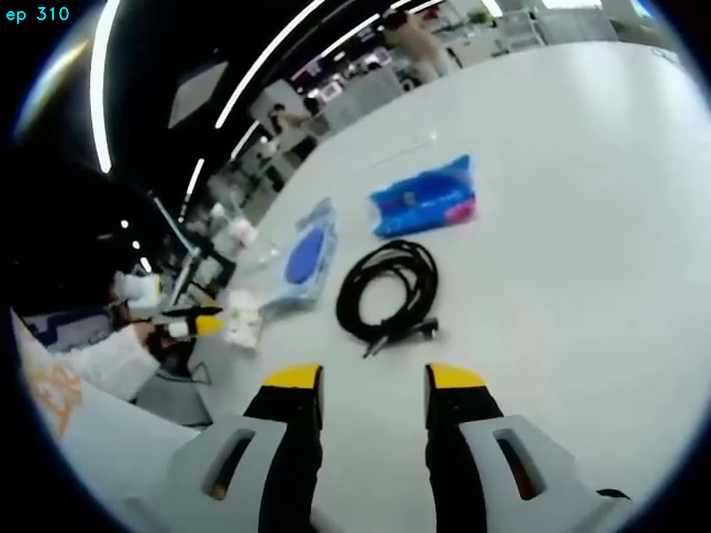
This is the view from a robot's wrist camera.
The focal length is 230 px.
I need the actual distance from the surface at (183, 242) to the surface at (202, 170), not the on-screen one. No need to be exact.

469 centimetres

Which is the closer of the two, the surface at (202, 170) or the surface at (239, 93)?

The surface at (239, 93)

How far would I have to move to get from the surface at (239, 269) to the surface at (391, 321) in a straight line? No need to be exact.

64 centimetres

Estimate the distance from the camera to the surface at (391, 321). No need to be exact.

18 centimetres

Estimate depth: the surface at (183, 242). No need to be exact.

61 centimetres

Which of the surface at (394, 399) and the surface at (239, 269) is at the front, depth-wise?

The surface at (394, 399)

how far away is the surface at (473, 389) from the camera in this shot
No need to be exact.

8 centimetres

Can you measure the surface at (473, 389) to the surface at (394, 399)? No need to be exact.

10 centimetres

